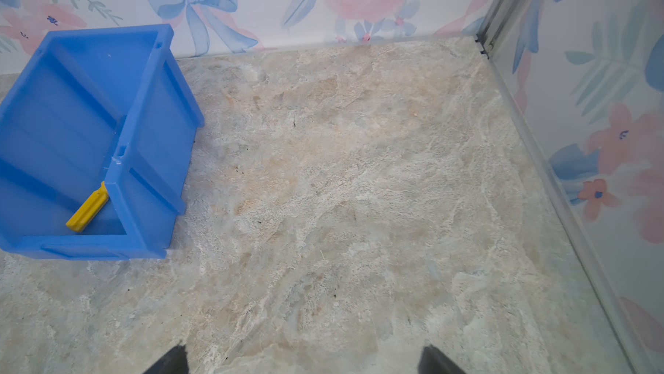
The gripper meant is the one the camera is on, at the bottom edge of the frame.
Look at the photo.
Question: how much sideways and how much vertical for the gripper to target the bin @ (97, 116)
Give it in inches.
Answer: left 12.1 inches / up 2.2 inches

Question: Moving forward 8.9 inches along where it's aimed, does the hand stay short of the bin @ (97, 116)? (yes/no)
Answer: yes

